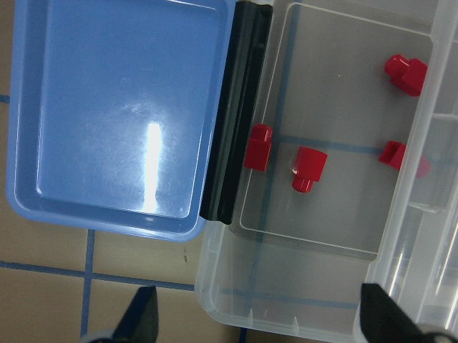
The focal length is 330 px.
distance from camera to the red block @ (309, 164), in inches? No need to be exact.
17
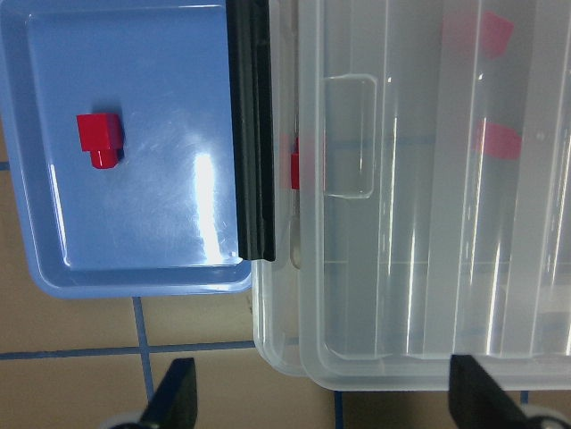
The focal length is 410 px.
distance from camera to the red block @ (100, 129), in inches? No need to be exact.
17
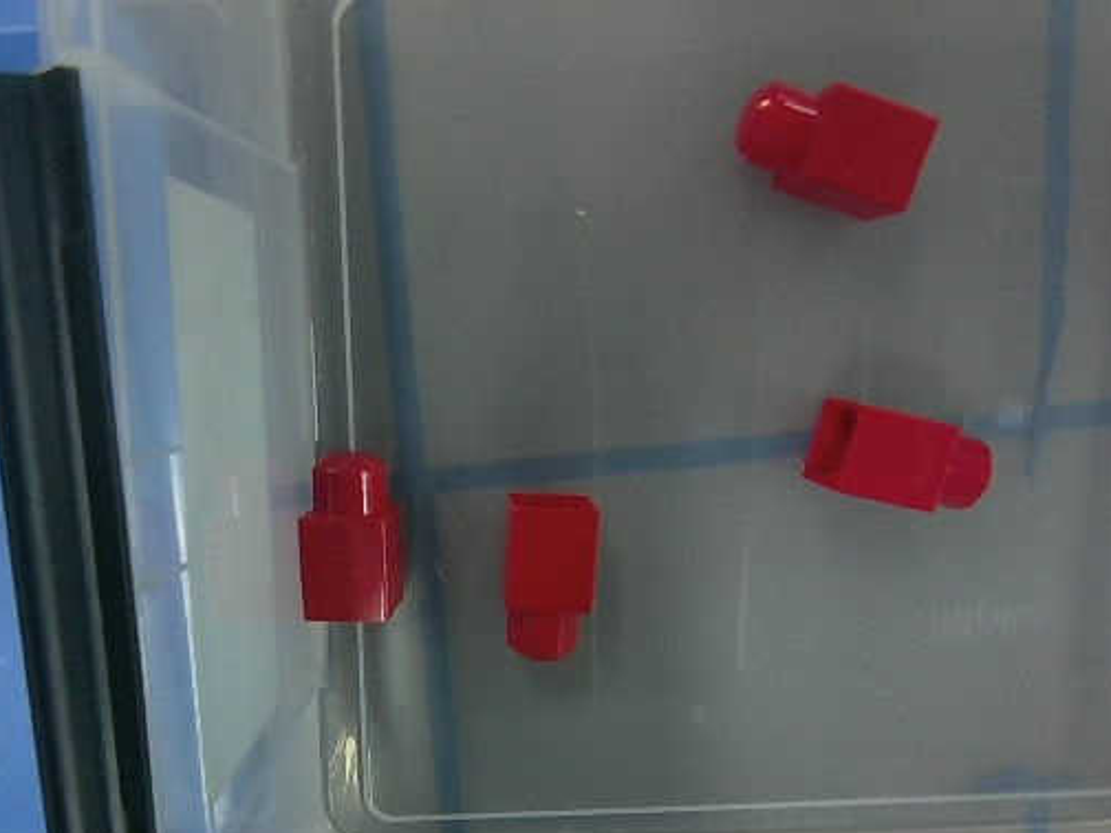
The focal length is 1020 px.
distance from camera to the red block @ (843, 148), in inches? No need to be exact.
13
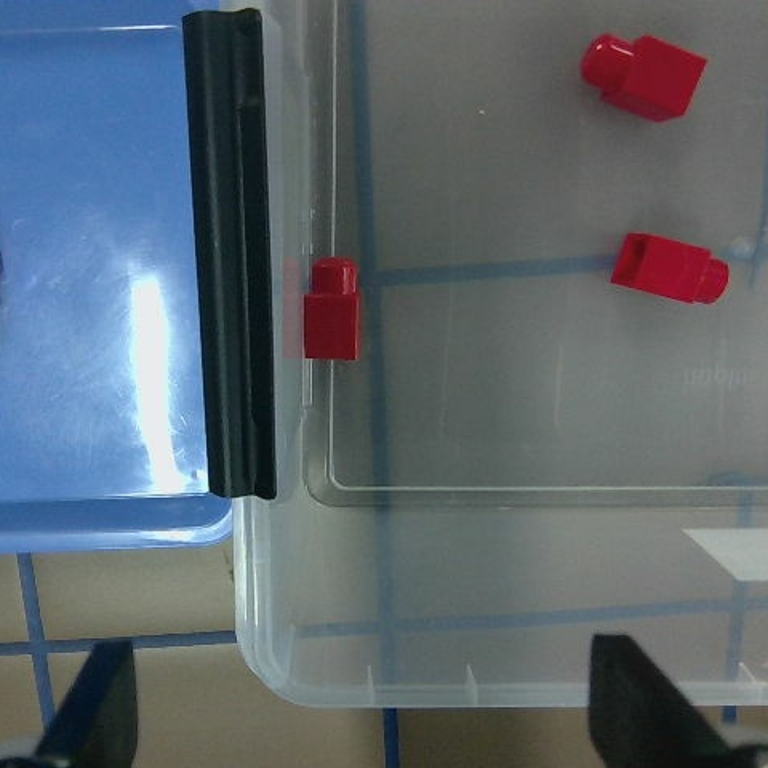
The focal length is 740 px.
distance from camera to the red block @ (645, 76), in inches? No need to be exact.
16
